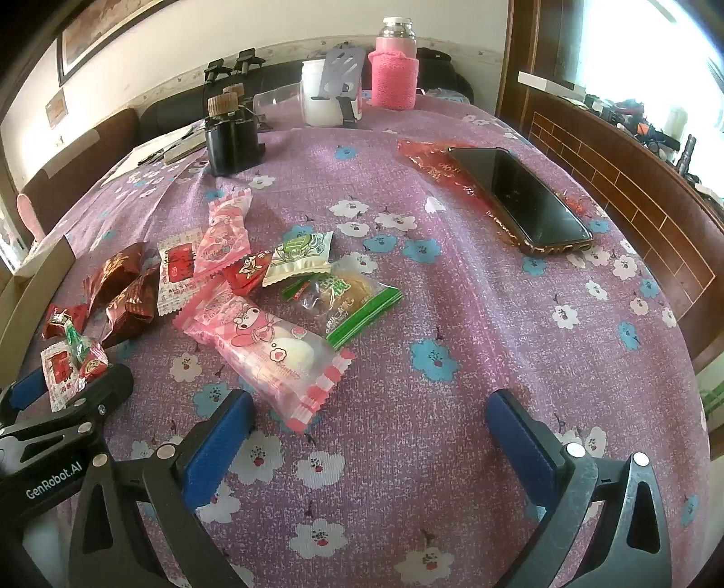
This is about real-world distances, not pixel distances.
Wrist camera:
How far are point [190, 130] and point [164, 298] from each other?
approx. 0.556 meters
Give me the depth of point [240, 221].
approx. 0.172 meters
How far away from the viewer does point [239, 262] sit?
approx. 0.150 meters
